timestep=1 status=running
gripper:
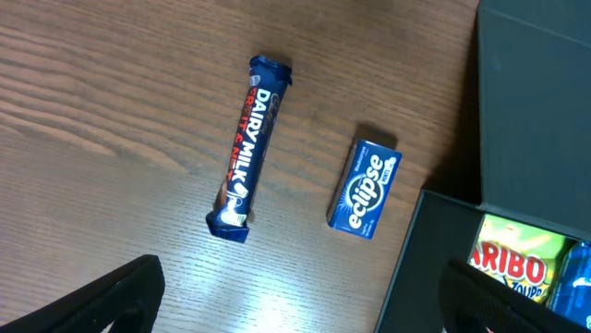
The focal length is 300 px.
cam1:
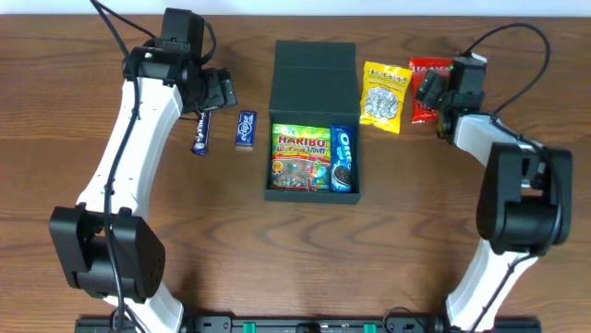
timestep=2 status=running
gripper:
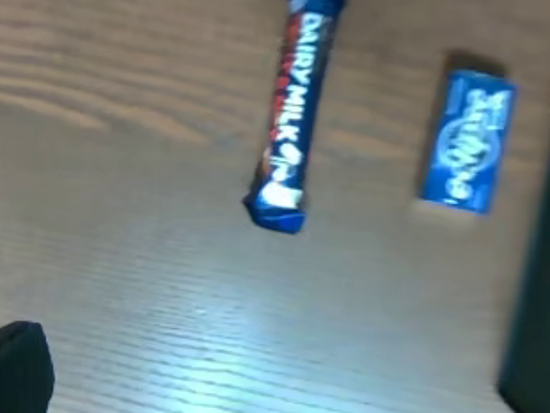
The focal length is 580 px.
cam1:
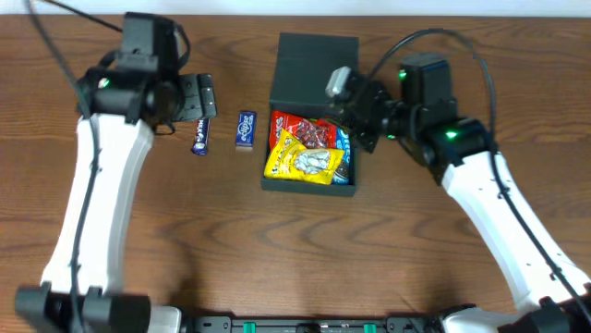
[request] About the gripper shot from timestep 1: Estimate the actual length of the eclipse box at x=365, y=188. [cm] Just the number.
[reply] 7.6
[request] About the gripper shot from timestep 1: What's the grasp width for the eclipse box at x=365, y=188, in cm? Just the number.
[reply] 4.1
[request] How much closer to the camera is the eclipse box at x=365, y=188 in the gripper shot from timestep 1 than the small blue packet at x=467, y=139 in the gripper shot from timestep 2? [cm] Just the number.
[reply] 8.1
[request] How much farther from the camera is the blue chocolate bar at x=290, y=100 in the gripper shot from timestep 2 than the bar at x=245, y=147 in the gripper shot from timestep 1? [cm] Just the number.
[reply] 9.0
